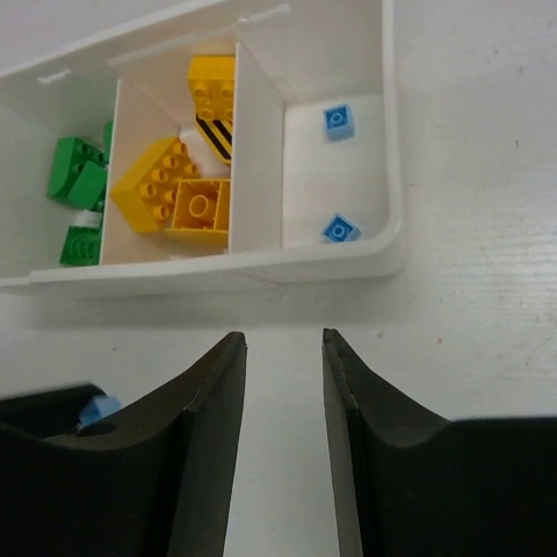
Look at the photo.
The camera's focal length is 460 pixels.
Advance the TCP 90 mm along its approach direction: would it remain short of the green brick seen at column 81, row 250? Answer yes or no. yes
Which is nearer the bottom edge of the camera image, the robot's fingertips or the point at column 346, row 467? the point at column 346, row 467
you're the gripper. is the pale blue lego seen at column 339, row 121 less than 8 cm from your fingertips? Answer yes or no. no
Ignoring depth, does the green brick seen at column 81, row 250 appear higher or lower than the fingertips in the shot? higher
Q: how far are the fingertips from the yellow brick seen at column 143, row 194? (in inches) 6.3
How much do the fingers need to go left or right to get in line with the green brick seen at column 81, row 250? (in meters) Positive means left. +0.153
